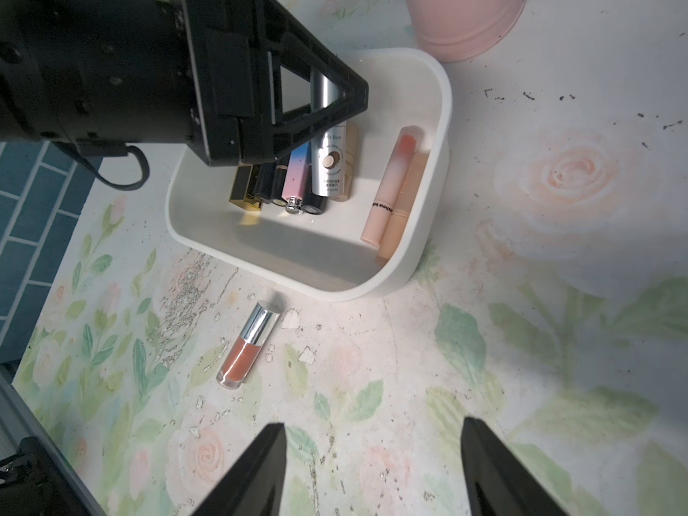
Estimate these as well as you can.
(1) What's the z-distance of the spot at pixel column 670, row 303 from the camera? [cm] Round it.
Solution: 15
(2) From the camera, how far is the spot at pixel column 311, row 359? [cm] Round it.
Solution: 25
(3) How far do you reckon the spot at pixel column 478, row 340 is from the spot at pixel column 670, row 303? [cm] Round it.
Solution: 11
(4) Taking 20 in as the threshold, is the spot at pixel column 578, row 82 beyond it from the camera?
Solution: No.
